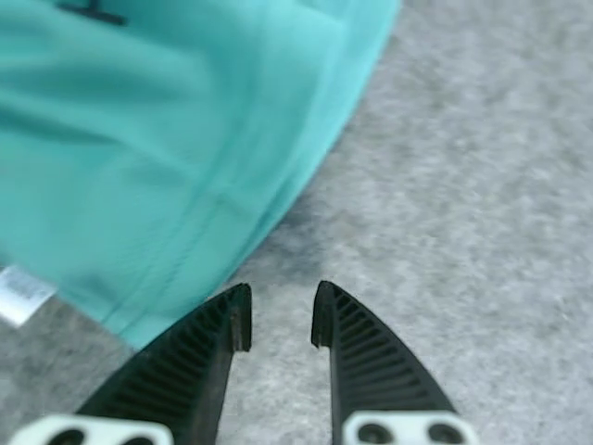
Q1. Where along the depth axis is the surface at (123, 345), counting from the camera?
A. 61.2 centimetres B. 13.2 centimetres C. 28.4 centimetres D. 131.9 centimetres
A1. B. 13.2 centimetres

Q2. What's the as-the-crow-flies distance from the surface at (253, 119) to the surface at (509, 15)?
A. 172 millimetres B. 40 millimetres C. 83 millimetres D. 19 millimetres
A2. C. 83 millimetres

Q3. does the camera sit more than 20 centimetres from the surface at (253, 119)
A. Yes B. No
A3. B. No

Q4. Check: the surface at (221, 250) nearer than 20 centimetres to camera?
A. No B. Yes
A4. B. Yes

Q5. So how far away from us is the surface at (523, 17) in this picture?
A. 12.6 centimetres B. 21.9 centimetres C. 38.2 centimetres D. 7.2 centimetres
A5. A. 12.6 centimetres

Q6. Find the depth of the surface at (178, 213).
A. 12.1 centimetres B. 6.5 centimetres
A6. A. 12.1 centimetres

